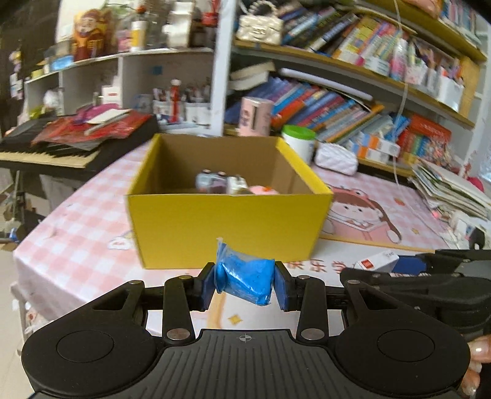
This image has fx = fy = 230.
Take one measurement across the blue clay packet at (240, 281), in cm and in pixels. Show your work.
Physical size ≈ 2.8 cm
Edge pixels: (236, 297), (249, 255)
Size in the image = √((249 − 236)² + (297 − 255)²) = 44 px
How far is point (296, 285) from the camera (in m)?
0.104
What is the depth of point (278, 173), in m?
0.447
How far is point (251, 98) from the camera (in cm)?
56.2
